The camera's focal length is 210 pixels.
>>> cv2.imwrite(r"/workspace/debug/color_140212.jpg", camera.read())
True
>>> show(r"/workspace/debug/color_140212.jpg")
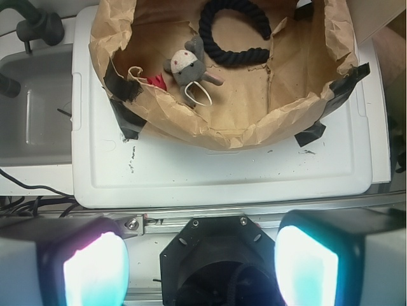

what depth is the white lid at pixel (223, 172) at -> Around 27.9 centimeters
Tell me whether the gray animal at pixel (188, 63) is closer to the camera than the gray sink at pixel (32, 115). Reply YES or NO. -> YES
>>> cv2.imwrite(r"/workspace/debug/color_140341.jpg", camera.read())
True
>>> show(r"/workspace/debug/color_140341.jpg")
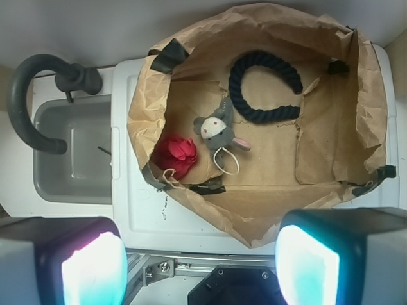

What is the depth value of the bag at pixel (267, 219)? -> Around 18.8 centimeters
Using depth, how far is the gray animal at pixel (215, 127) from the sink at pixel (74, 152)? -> Around 26.3 centimeters
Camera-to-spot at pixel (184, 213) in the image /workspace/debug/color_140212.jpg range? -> Around 27.7 centimeters
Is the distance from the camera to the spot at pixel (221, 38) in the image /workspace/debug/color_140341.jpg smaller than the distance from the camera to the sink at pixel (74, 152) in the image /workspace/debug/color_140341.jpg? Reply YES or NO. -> YES
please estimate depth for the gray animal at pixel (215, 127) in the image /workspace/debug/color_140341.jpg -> Around 25.2 centimeters
